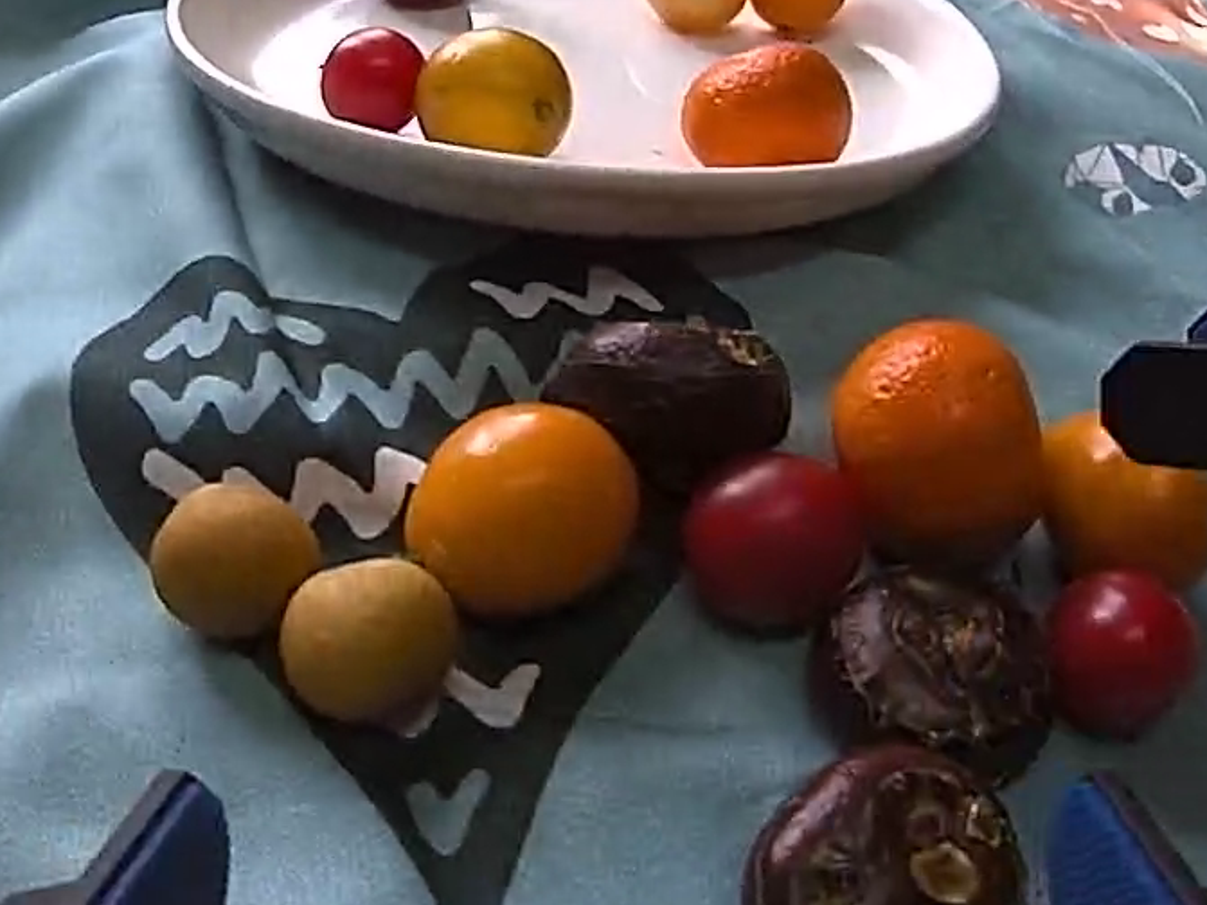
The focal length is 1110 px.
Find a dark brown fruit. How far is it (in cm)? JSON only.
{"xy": [887, 878], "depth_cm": 13.7}
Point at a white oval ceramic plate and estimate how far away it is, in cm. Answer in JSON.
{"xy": [258, 18], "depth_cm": 32.4}
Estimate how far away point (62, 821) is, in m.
0.15
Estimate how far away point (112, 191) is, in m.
0.26
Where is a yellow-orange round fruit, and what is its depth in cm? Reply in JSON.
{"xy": [1107, 506], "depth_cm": 19.4}
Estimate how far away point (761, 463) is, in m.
0.19
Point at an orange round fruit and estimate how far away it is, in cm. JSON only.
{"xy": [527, 506], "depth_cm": 17.8}
